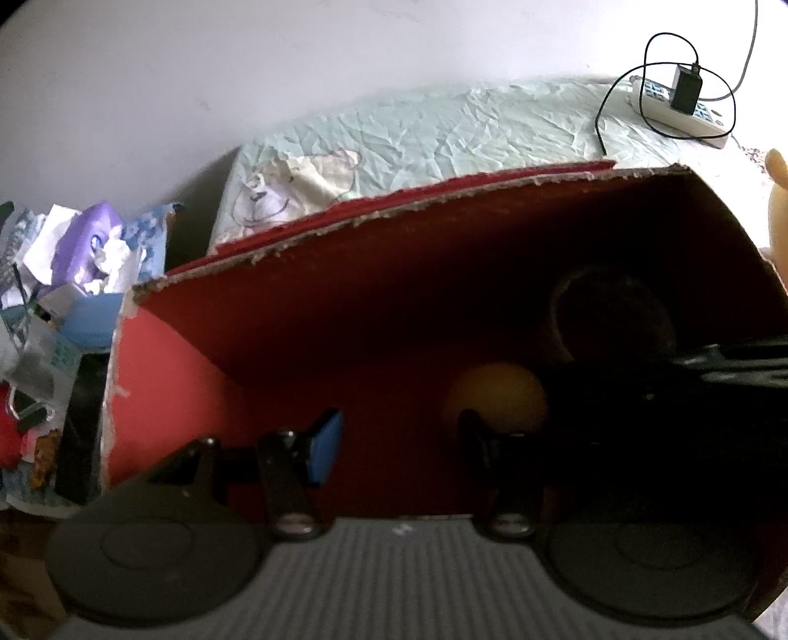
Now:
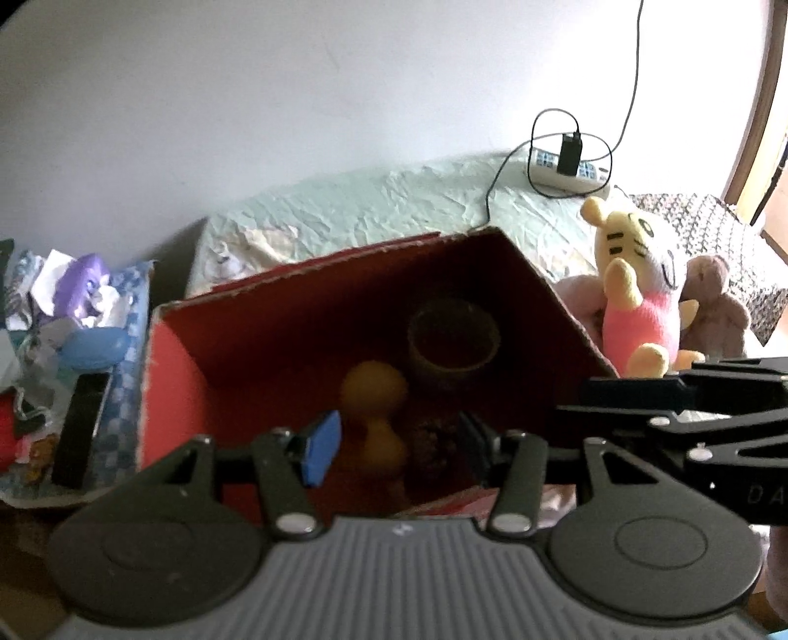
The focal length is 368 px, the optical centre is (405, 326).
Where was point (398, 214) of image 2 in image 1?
[490, 138]
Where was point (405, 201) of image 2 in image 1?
[496, 122]
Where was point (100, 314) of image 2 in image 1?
[106, 276]
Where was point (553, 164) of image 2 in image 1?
[664, 97]
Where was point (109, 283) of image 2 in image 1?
[120, 236]
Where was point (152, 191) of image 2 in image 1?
[169, 121]
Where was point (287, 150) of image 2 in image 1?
[340, 59]
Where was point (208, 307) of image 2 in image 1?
[212, 280]
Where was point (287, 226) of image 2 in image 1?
[344, 150]
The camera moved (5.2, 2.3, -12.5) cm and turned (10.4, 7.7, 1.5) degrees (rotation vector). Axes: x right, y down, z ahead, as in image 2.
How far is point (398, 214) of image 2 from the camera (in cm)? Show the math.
Match in image 1: (490, 138)
Lens distortion: too large to triangulate
Estimated depth ~ 55.1 cm
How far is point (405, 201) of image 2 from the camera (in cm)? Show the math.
Match in image 1: (496, 122)
Lens distortion: too large to triangulate
Estimated depth ~ 57.5 cm
